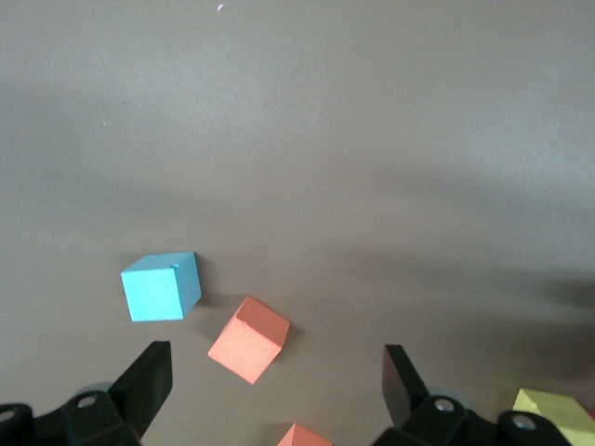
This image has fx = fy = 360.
If the camera turned toward the light-blue cube at pixel (162, 285) and badly overshot, from which edge of the view would the light-blue cube at pixel (162, 285) leave, left or right?
(A) right
(B) left
A
If the gripper's shell got scuffed by the salmon-pink block at pixel (251, 339), which side, right or left in the camera's view, would the scuff least likely be on?
(A) left
(B) right
B
